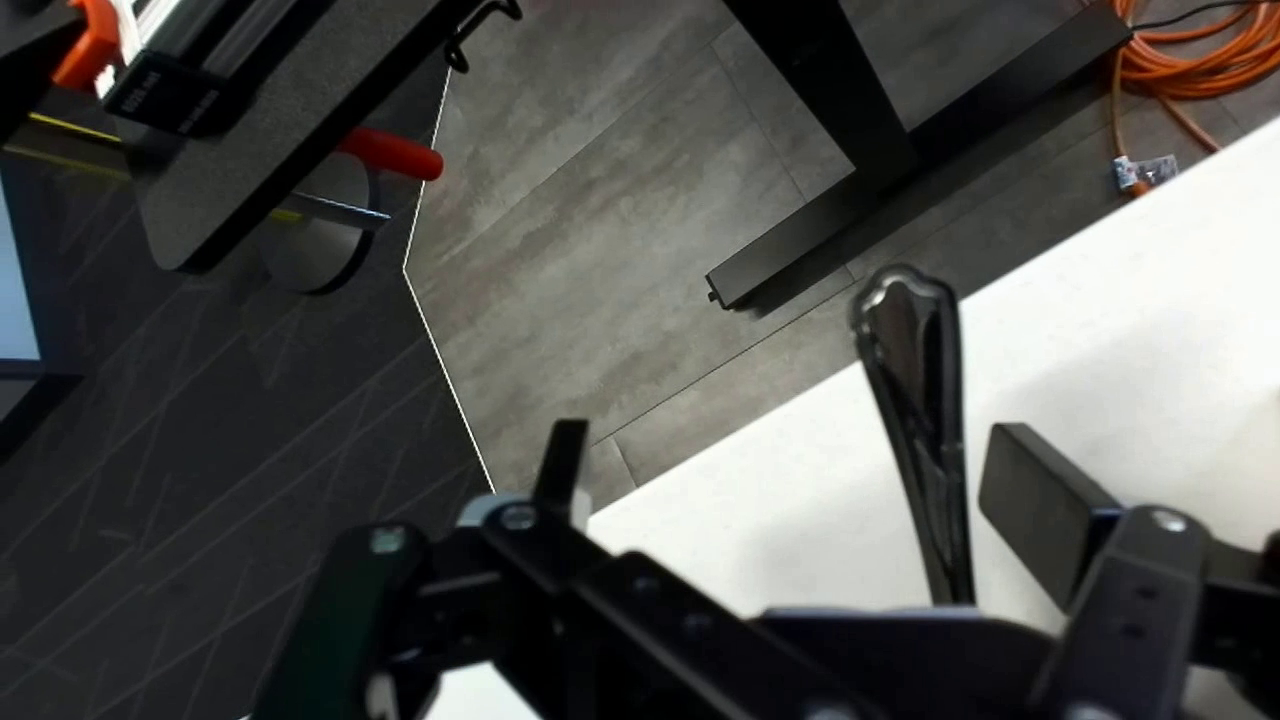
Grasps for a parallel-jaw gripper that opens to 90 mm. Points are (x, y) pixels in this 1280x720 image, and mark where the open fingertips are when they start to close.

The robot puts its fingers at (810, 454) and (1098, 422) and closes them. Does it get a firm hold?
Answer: Yes

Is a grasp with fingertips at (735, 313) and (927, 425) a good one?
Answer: No

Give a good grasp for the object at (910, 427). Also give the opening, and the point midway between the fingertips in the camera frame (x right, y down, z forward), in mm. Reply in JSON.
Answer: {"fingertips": [[853, 449], [1052, 402]], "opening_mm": 39, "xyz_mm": [61, 13, 149]}

